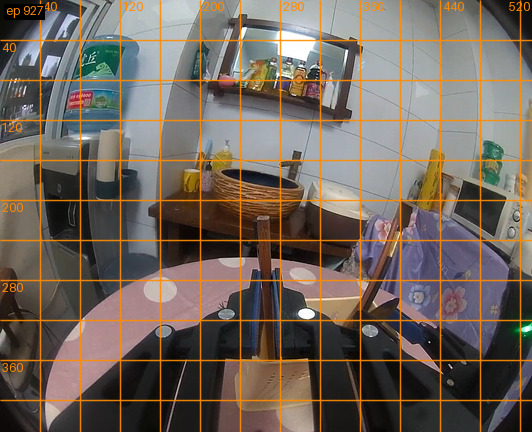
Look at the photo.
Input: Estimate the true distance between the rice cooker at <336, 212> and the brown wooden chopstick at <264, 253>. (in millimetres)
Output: 573
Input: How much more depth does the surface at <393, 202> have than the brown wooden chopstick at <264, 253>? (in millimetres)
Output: 999
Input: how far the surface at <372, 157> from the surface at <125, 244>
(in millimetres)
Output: 1381
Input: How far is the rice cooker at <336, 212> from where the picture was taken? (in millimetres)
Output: 636
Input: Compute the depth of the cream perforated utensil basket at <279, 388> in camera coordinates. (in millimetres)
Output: 143
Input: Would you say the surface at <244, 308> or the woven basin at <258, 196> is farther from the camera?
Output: woven basin at <258, 196>
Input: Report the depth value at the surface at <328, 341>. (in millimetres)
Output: 61
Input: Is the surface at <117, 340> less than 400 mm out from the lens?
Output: Yes
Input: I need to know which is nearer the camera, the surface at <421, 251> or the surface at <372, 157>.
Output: surface at <421, 251>
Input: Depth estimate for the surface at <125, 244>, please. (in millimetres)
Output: 788
